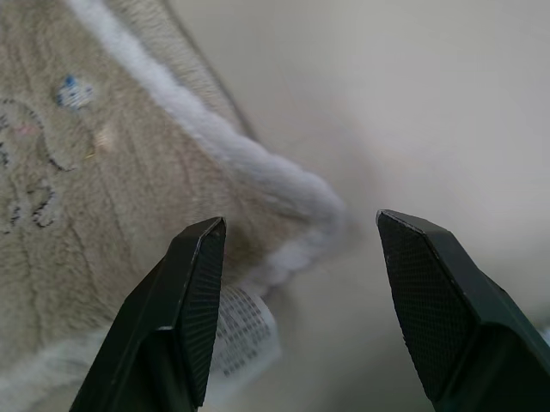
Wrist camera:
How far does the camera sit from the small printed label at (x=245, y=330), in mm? 103 mm
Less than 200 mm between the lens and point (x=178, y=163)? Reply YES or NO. YES
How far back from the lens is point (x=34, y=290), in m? 0.098 m
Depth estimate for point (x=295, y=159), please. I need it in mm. 117 mm
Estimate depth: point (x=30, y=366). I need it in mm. 94 mm
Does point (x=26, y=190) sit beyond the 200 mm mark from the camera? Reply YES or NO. NO
